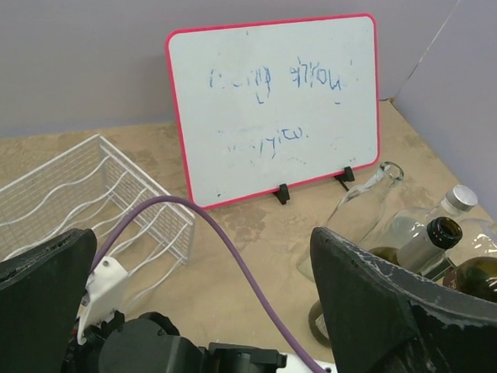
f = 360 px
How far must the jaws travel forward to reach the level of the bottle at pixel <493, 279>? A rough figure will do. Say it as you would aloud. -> eleven centimetres
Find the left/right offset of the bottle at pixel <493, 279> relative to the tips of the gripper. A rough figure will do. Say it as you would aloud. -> right by thirty-two centimetres
